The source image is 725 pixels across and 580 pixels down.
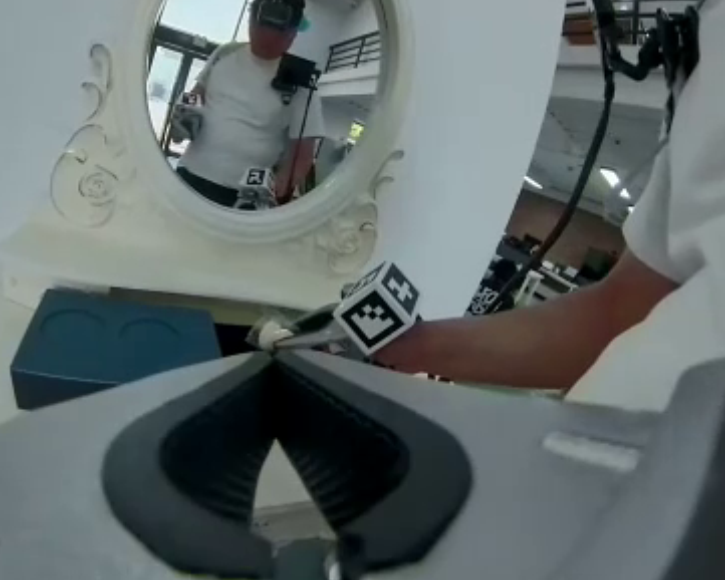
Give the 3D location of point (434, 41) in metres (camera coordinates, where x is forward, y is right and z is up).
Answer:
(0.554, 0.201, 0.530)

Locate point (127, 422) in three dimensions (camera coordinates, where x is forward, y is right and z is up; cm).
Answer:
(5.9, -5.3, -3.6)

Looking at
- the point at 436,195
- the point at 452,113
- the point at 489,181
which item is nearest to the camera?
the point at 452,113

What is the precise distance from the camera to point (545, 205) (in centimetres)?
462.3

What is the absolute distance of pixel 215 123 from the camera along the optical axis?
1.407 feet

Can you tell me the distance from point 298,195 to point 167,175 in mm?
259

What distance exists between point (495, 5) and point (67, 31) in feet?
3.258

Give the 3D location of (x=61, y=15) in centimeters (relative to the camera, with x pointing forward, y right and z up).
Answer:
(17.4, -42.3, 39.6)

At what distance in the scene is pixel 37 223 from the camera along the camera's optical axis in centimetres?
31.3

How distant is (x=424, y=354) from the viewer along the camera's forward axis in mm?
371

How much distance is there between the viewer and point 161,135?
14.72 inches

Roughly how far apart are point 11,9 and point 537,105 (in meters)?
1.394

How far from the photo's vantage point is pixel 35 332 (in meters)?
0.222

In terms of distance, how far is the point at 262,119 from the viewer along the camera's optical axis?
0.476 metres

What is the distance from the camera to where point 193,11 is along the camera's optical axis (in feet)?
0.988

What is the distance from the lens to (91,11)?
19.7cm

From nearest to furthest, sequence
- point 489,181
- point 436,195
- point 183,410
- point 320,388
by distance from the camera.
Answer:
1. point 183,410
2. point 320,388
3. point 436,195
4. point 489,181

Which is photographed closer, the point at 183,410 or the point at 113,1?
the point at 183,410

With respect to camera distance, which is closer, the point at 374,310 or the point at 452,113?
the point at 374,310

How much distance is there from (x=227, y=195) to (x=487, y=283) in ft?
10.038

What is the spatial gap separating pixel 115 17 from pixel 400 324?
587 mm

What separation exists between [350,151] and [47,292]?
59.8 centimetres

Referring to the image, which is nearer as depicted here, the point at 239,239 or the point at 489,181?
the point at 239,239
